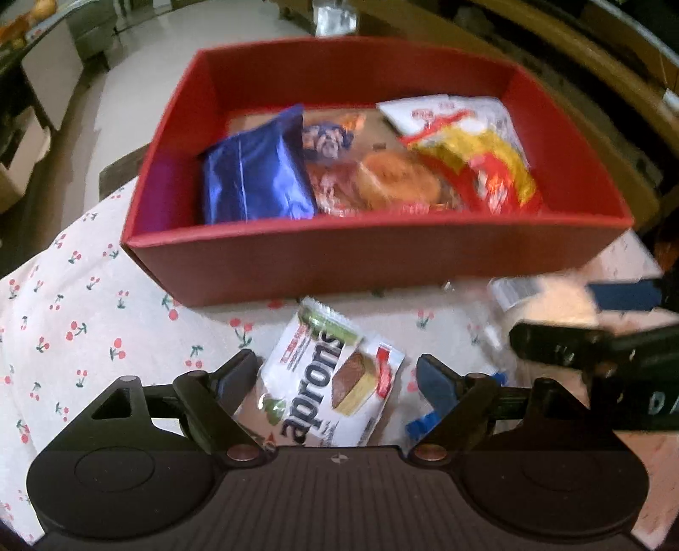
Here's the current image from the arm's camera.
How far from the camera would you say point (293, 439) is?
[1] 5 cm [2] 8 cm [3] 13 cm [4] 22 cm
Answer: 3
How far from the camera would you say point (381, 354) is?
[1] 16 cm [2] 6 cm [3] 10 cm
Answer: 1
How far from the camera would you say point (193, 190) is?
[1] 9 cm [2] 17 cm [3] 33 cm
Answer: 2
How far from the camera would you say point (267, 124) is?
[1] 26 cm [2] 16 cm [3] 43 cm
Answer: 2
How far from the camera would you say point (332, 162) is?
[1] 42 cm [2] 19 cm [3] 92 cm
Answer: 2
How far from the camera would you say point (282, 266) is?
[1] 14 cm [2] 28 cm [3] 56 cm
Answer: 1
